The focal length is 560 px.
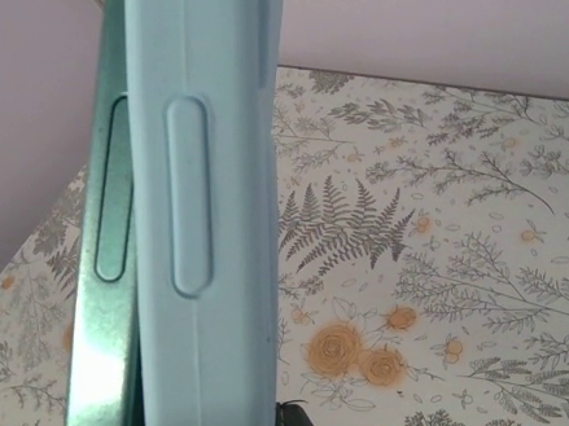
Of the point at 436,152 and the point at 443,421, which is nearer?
the point at 443,421

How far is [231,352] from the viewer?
5.1cm

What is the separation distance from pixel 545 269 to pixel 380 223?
131mm

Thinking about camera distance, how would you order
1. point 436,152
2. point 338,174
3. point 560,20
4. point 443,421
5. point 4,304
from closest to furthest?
point 443,421
point 560,20
point 436,152
point 338,174
point 4,304

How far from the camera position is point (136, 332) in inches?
2.28

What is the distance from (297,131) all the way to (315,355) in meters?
0.249

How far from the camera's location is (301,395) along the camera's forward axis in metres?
0.414

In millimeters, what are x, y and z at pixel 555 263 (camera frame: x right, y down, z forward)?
(183, 35, 389)

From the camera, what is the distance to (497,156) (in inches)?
18.06

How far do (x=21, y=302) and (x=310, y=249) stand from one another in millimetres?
373

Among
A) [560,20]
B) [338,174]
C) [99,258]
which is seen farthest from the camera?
[338,174]

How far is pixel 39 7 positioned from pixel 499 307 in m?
0.644

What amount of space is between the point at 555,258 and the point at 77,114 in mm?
635

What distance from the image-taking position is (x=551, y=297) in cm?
37.8

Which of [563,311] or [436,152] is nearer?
[563,311]

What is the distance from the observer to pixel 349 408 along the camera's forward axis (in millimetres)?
393

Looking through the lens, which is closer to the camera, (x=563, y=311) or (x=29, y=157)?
(x=563, y=311)

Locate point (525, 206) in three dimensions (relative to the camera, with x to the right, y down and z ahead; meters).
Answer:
(0.176, -0.004, 0.423)

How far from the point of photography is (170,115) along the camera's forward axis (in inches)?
1.94

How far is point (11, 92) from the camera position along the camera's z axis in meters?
0.698

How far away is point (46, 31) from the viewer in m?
0.712

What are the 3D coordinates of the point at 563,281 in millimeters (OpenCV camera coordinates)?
(184, 46, 379)

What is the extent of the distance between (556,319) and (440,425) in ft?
0.335
